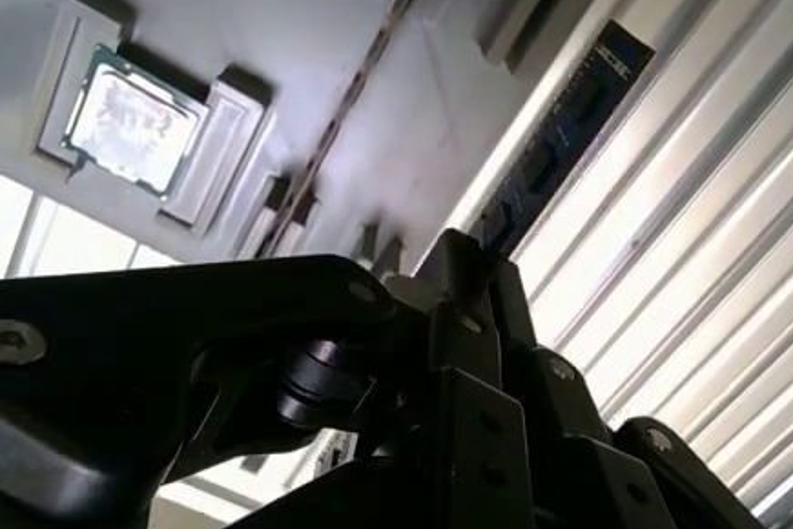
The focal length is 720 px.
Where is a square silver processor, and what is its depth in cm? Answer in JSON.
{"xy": [135, 126], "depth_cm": 22.8}
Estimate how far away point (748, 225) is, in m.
0.27
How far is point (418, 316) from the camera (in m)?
0.12
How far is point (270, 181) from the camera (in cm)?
24.8
